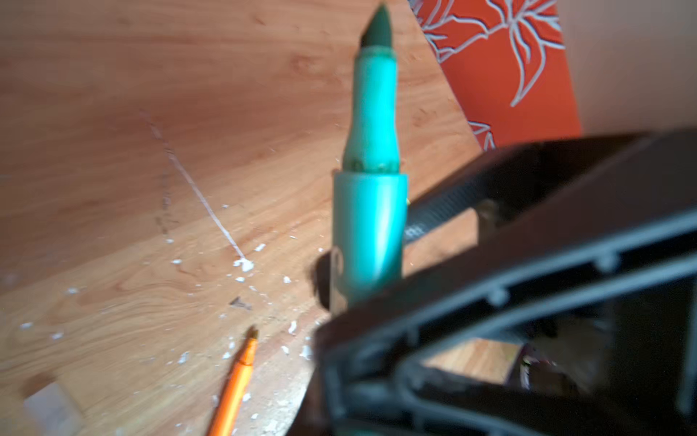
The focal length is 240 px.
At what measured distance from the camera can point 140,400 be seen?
18.6 cm

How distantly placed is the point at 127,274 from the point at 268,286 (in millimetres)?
113

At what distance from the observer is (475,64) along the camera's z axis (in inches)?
23.21

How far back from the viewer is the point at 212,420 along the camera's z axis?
0.203m

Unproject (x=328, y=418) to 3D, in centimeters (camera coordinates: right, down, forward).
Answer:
(-0.4, 3.3, 4.2)

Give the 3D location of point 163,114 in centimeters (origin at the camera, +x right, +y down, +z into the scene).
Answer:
(-19.1, -8.8, 24.4)

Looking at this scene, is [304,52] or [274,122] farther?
[304,52]

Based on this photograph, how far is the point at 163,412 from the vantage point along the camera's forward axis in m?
0.190

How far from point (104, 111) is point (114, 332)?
17.8cm

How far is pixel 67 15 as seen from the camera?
224 millimetres

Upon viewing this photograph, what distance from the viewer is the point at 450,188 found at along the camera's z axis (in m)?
0.076

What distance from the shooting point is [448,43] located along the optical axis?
61.4 centimetres

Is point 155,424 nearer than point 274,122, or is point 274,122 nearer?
point 155,424

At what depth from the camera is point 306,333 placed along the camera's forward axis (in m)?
0.260

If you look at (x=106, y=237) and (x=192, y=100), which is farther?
(x=192, y=100)

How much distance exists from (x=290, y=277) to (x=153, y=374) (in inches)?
5.02

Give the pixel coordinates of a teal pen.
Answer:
[371,222]

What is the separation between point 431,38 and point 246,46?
1.708 ft
